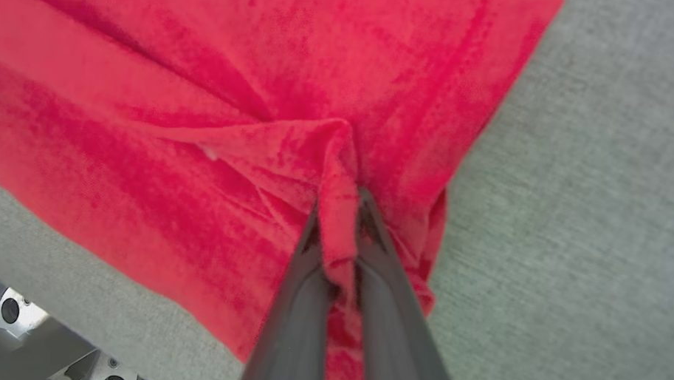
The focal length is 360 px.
<question>I want the one farther from the camera, point (54, 166) or point (554, 180).</question>
<answer>point (54, 166)</answer>
<question>How far into the scene is point (221, 48), counting from the camera? In millimetres, please. Just the number.</question>
<answer>108</answer>
<question>Tell me the distance between the red garment at (164, 76) and point (54, 166). In millimetres, please. Just the number.</question>
<answer>53</answer>
<question>Estimate the real-world distance between point (221, 48) and point (227, 145). In millimetres, please. Just the number.</question>
<answer>31</answer>
<question>What is the depth value of the red garment at (164, 76)? In millimetres, please. Just the number.</question>
<answer>108</answer>
<question>If I'm looking through this camera, how far away is point (397, 109)? In millimetres, please. Just the number.</question>
<answer>101</answer>
<question>How far are point (602, 43) and point (554, 180) from each other? In millimetres, please. Just the number.</question>
<answer>39</answer>
<question>Judge whether point (397, 61) lies more than 200 mm away from the camera.</question>
<answer>nope</answer>
